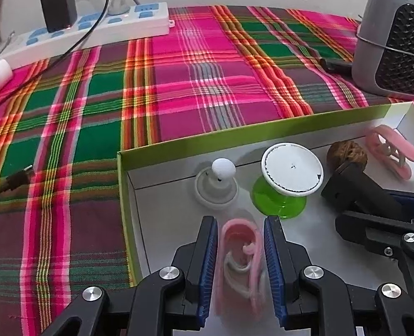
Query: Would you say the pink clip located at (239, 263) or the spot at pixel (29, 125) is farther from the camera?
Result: the spot at pixel (29, 125)
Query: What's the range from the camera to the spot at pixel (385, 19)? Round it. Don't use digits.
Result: sixteen centimetres
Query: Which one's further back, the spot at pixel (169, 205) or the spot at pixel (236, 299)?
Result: the spot at pixel (169, 205)
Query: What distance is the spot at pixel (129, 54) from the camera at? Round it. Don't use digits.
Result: twenty-six centimetres
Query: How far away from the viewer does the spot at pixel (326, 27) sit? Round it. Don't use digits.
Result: thirty-five centimetres
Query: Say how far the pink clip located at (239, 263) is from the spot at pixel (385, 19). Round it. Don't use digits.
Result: twenty-four centimetres
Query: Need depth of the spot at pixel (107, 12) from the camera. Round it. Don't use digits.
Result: twenty-nine centimetres
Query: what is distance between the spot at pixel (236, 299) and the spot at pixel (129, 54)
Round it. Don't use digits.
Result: twenty-six centimetres
